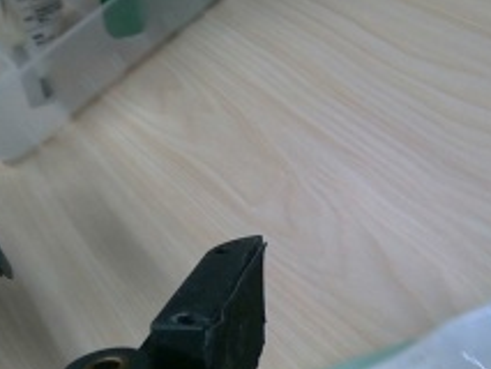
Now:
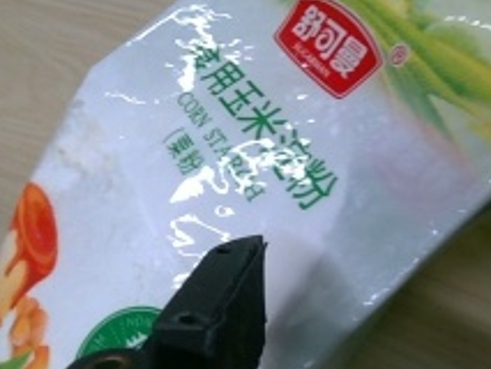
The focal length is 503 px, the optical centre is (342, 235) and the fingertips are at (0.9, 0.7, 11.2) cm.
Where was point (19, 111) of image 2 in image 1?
[272, 229]
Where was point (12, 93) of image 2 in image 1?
[265, 204]
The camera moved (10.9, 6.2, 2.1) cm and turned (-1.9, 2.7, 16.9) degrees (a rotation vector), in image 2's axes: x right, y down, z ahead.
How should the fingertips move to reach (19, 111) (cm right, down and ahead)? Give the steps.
Same point in image 1: (272, 229)
Lens distortion: small
Without the rotation = (272, 229) rotated by (1.9, -2.7, -16.9) degrees = (247, 237)
Parallax in x = 247 - 19 = 228 px
Pixels from centre = 247 - 342 = -95 px
Depth = (focal length * move right - pixels from centre * move ahead) / parallax = (503 * 10.9 - (-95) * 2.1) / 228 = (5482.7 - (-199.5)) / 228 = 5682.2 / 228 = 24.9 cm
Right of the camera: about -16.2 cm
Down from the camera: about -6.2 cm
Offset = (right, down, depth) - fingertips = (-16.2, -6.2, 24.9) - (0.9, 0.7, 11.2) = (-17.1, -6.9, 13.7) cm
If I closed now, would that point be between the fingertips? no
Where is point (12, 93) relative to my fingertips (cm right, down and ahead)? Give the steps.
Same point in image 1: (265, 204)
Lens distortion: small
Without the rotation = (265, 204) rotated by (1.9, -2.7, -16.9) degrees = (232, 215)
Parallax in x = 232 - 12 = 220 px
Pixels from centre = 232 - 342 = -110 px
Depth = (focal length * move right - pixels from centre * move ahead) / parallax = (503 * 10.9 - (-110) * 2.1) / 220 = (5482.7 - (-231)) / 220 = 5713.7 / 220 = 26.0 cm
Right of the camera: about -17.3 cm
Down from the camera: about -7.4 cm
Offset = (right, down, depth) - fingertips = (-17.3, -7.4, 26.0) - (0.9, 0.7, 11.2) = (-18.2, -8.1, 14.8) cm
If I closed now, would that point be between the fingertips? no
